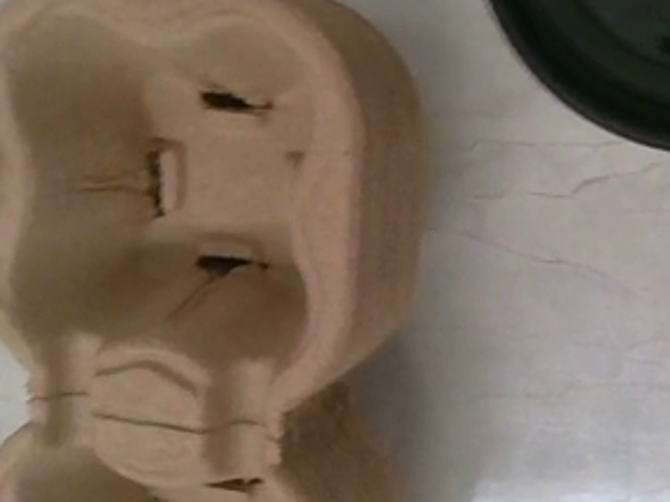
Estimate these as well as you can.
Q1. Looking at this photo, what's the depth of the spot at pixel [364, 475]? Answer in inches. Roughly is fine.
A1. 10 inches

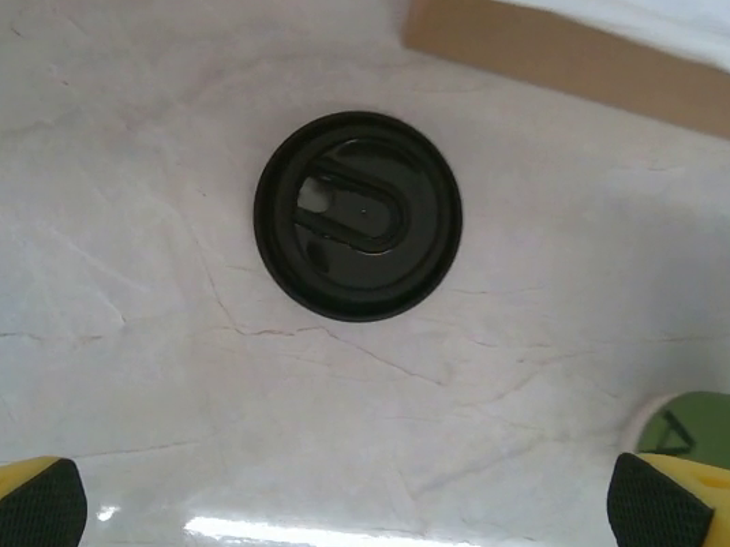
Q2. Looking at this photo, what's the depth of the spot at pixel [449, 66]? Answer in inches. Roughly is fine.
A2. 9 inches

